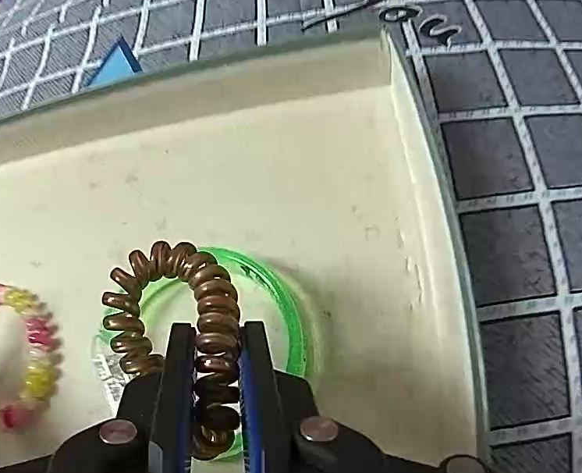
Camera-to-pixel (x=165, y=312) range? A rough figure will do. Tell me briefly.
Around 18 cm.
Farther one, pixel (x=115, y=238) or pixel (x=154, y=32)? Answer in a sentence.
That would be pixel (x=154, y=32).
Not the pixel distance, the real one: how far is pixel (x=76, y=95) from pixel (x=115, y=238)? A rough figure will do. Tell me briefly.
roughly 7 cm
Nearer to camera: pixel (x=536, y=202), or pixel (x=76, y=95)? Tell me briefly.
Going with pixel (x=536, y=202).
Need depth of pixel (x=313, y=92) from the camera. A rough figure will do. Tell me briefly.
Around 21 cm.
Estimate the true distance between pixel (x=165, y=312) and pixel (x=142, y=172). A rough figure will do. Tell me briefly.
Estimated: 7 cm.
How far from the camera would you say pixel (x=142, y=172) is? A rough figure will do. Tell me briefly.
21 cm.
